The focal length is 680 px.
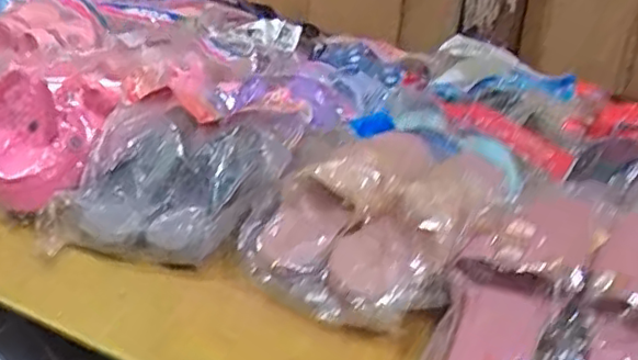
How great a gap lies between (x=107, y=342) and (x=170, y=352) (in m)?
0.05

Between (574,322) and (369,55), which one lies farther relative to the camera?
(369,55)

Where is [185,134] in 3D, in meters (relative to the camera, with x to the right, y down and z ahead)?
(-0.137, -0.047, 0.703)

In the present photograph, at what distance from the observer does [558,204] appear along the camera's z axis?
0.64 metres

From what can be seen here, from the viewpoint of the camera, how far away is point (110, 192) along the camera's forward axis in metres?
0.68

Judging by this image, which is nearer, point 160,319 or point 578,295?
point 578,295

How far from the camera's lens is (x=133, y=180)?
2.252 feet

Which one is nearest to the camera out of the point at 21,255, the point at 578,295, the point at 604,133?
the point at 578,295

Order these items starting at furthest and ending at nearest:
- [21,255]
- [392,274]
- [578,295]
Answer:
[21,255] > [392,274] > [578,295]

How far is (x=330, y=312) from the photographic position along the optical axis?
0.57 meters

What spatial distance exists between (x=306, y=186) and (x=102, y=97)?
0.29m

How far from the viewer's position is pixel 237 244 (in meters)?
0.66

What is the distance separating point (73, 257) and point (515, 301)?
1.343 ft

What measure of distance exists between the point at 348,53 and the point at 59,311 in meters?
0.61

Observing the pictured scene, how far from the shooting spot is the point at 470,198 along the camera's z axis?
64.9cm

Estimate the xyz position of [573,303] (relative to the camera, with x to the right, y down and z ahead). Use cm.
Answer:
(19.7, 9.5, 52.7)

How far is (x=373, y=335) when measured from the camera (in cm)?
60.3

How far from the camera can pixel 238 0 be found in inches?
43.23

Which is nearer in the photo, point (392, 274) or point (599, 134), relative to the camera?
point (392, 274)

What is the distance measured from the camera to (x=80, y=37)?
3.057ft

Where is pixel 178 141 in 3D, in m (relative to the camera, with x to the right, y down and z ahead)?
(-0.144, -0.040, 0.698)

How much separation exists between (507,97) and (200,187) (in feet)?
1.34

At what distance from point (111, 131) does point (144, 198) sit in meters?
0.10
